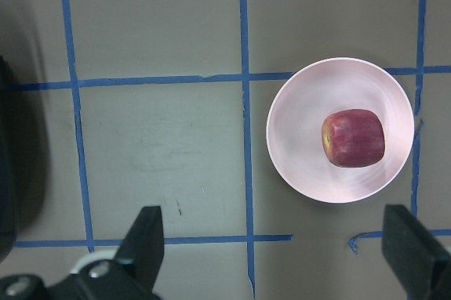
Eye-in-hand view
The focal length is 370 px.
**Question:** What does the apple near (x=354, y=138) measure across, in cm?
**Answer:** Around 7.5 cm, I'd say.

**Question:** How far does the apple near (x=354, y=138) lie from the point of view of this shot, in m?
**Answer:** Somewhere near 0.434 m.

